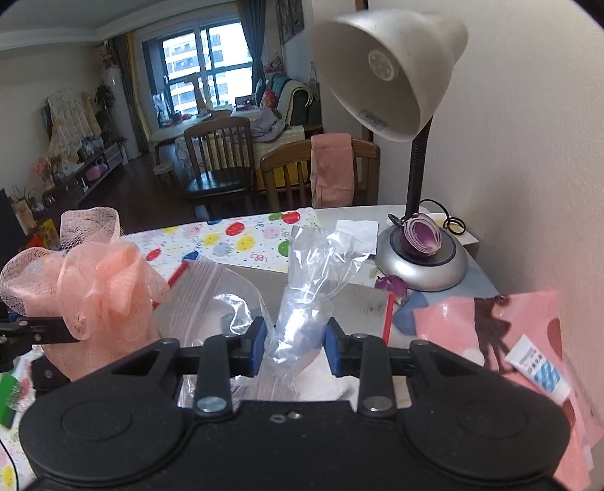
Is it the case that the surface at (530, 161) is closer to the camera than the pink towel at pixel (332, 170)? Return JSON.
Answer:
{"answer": true}
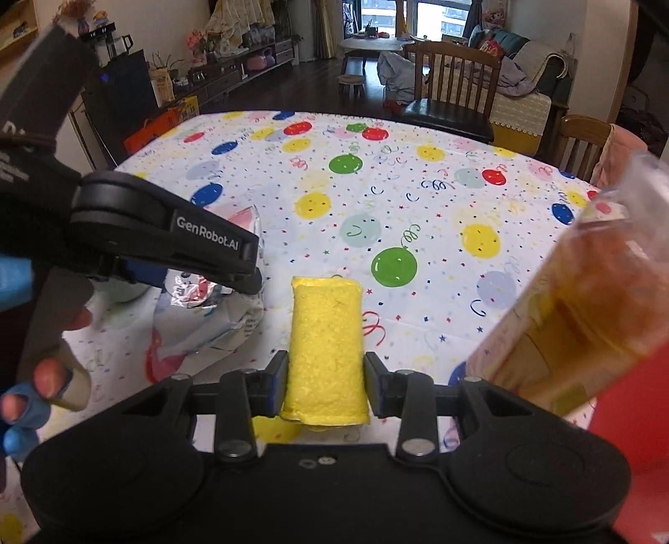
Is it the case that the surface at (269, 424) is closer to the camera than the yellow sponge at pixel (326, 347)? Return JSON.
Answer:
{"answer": false}
